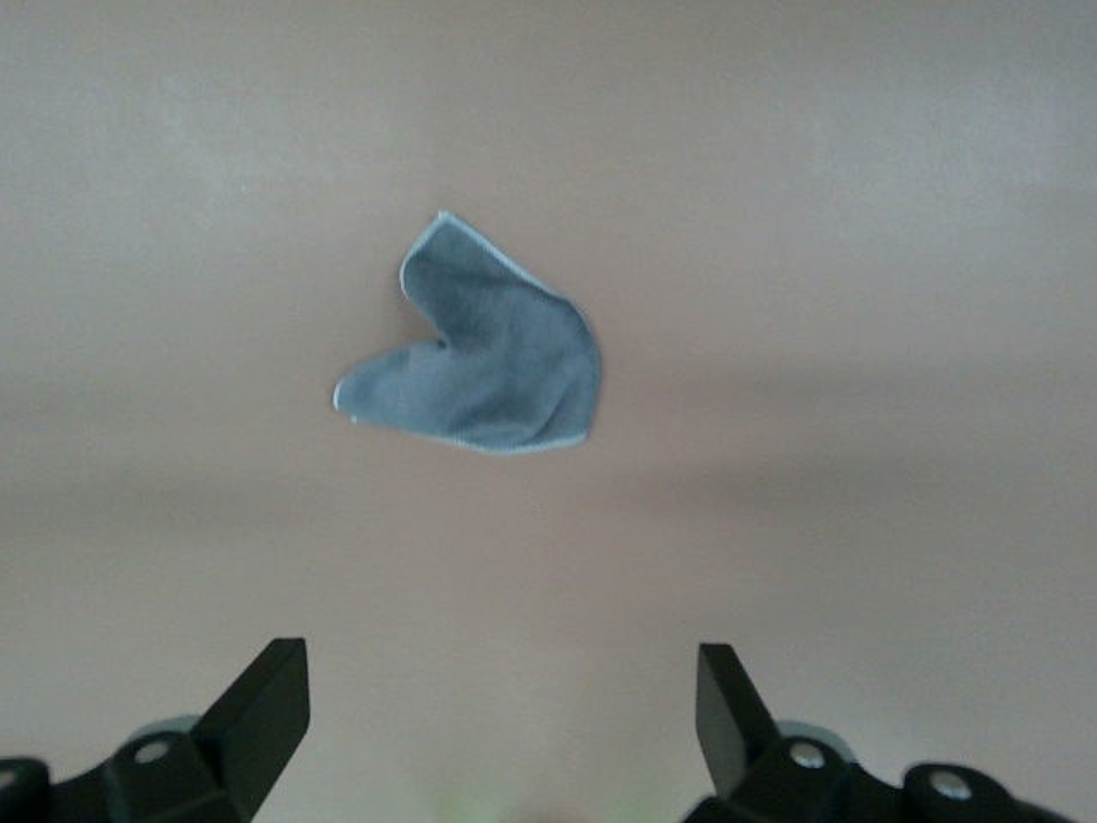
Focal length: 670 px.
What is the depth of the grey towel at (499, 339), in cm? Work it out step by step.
True size ≈ 15.0 cm
Opposite edges: (446, 440), (532, 279)
Size in the image = √((532 - 446)² + (440 - 279)²) = 183 px
Distance = focal length · true size / size in the image = 670 · 15.0 / 183 = 54.9 cm
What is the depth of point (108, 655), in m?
0.60
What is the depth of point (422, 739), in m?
0.63
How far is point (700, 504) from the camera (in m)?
0.58
